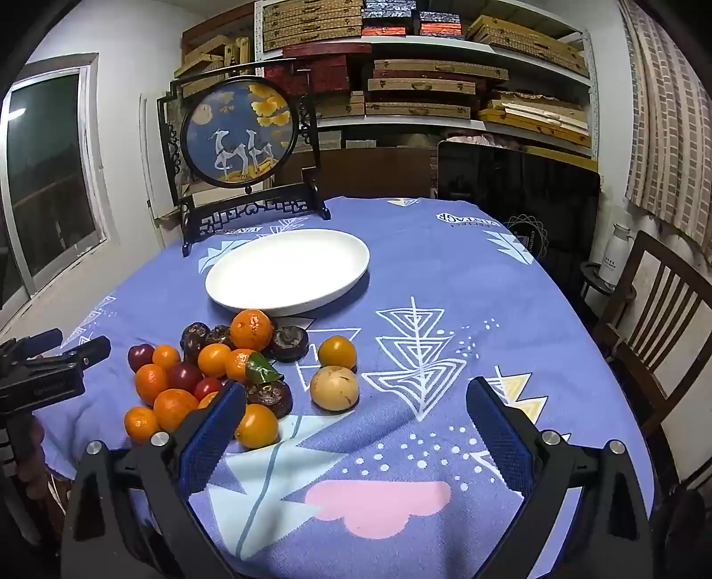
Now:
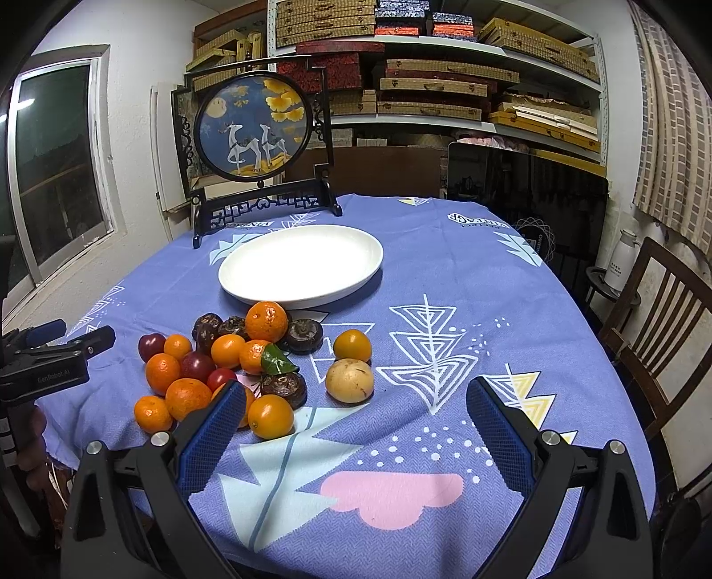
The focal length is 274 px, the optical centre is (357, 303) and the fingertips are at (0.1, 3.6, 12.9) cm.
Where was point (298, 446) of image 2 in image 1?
[283, 455]
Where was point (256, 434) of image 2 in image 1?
[241, 443]
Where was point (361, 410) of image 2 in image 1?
[346, 418]
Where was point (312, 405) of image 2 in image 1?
[297, 413]
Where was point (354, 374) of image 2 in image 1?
[337, 382]
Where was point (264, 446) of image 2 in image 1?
[250, 456]
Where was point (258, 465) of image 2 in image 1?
[244, 474]
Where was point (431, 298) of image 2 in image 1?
[418, 300]
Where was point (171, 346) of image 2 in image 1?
[159, 356]
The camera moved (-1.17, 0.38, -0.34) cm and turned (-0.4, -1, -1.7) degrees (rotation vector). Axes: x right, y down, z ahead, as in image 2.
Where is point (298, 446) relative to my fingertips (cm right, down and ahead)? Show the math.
In image 1: (283, 455)
Lens distortion: too large to triangulate
Depth: about 17.8 cm
Right of the camera: about -4.4 cm
Down from the camera: about 10.5 cm
Offset = (right, down, depth) - fingertips = (-4.4, 10.5, 17.8) - (0.1, 3.6, 12.9) = (-4.5, 6.9, 4.9) cm
Between the fingers? no
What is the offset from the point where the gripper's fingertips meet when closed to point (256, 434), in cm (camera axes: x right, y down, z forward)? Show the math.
In image 1: (241, 443)
Lens distortion: too large to triangulate
Depth: about 18.9 cm
Right of the camera: about -8.1 cm
Down from the camera: about 10.4 cm
Offset = (right, down, depth) - fingertips = (-8.1, 10.4, 18.9) - (0.1, 3.6, 12.9) = (-8.2, 6.8, 6.0) cm
Between the fingers? no
